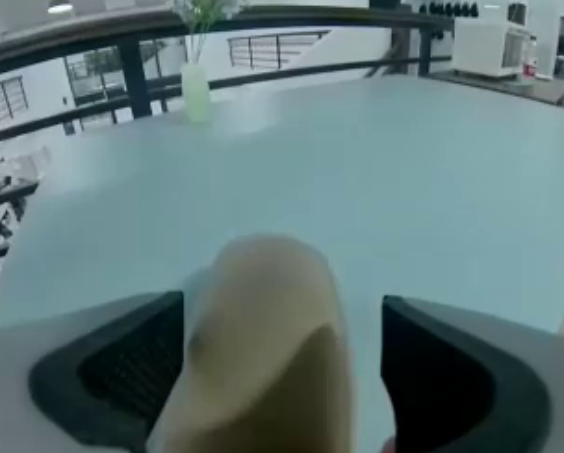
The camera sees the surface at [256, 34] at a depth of 212 inches.
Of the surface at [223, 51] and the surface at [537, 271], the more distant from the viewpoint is the surface at [223, 51].
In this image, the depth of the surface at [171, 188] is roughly 14 inches.
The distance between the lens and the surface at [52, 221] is 12 inches.
